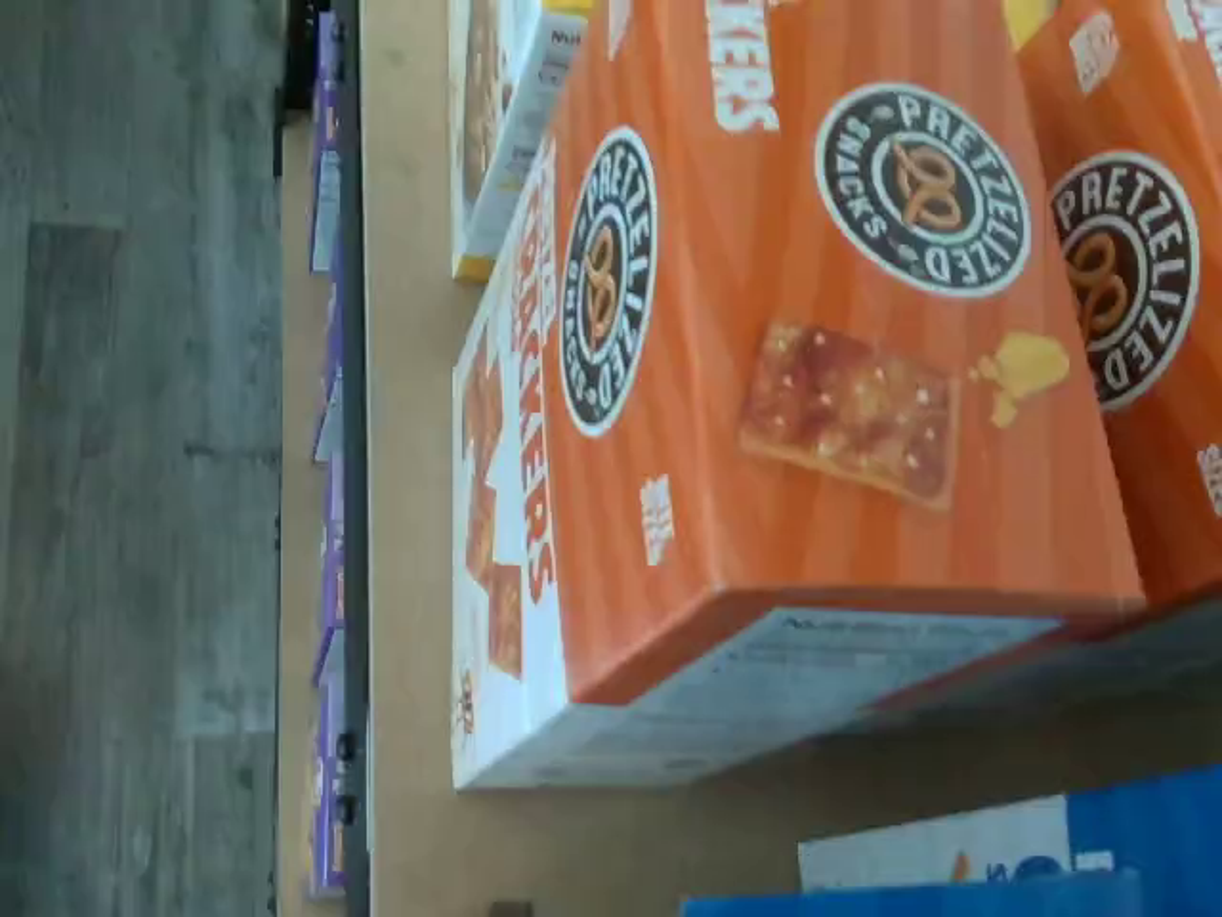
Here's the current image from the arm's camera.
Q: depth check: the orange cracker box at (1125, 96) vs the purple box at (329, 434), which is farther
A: the purple box
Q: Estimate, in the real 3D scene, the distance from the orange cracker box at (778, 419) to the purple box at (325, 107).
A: 88.5 centimetres
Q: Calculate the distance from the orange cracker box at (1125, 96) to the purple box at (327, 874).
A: 66.7 centimetres
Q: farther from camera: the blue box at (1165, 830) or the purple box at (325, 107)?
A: the purple box
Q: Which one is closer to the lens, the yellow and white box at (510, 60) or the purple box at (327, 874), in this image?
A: the yellow and white box
